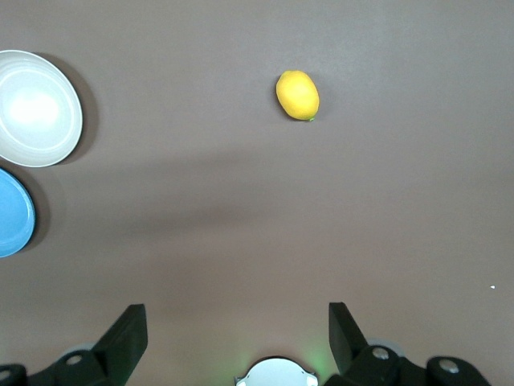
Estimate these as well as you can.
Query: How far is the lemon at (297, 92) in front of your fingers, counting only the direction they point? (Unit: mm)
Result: 361 millimetres.
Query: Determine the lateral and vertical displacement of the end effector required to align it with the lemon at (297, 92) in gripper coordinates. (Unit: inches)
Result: Right 3.0 inches, up 7.2 inches.
